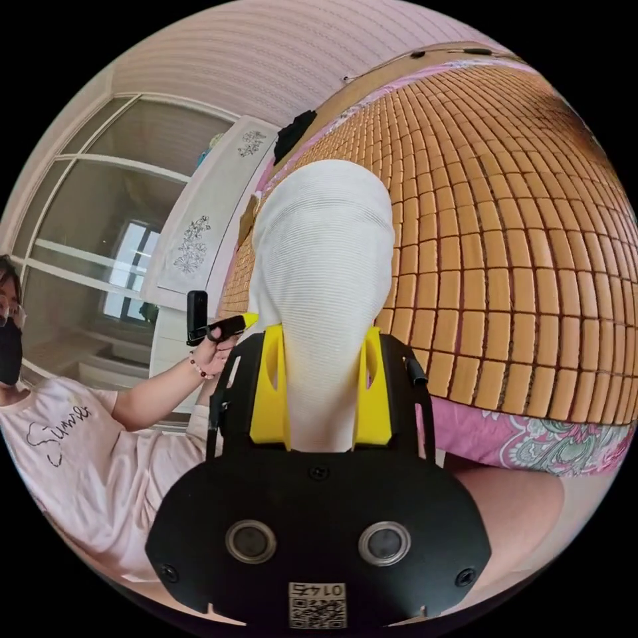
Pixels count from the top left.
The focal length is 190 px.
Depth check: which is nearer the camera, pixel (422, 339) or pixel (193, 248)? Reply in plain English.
In the depth comparison of pixel (422, 339) and pixel (193, 248), the closer one is pixel (422, 339).
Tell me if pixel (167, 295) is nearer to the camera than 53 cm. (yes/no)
no
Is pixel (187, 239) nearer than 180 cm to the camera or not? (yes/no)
yes
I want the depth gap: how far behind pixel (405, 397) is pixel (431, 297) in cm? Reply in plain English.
Along the optical axis, pixel (431, 297) is offset behind pixel (405, 397) by 11.4 cm.
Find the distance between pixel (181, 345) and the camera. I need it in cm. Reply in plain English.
Pixel (181, 345) has a depth from the camera of 123.2 cm.
